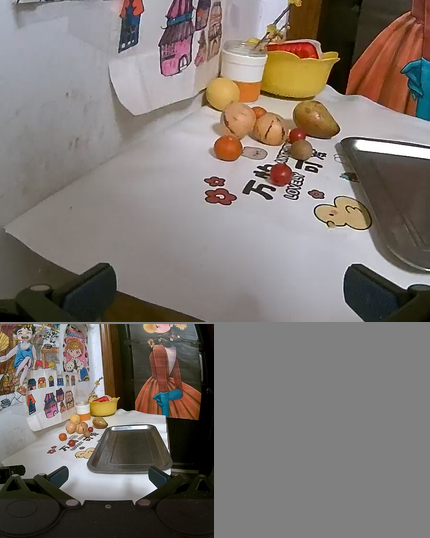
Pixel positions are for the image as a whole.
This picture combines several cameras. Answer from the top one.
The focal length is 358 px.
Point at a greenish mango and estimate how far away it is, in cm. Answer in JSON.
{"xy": [316, 117], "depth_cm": 51.4}
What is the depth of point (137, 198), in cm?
32.5
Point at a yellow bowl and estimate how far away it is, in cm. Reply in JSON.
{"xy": [299, 69], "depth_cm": 65.8}
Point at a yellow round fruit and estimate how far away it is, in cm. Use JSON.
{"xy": [223, 93], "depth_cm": 57.8}
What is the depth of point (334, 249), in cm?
29.3
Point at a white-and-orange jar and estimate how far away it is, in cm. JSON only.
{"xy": [243, 69], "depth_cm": 60.9}
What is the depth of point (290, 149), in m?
0.457
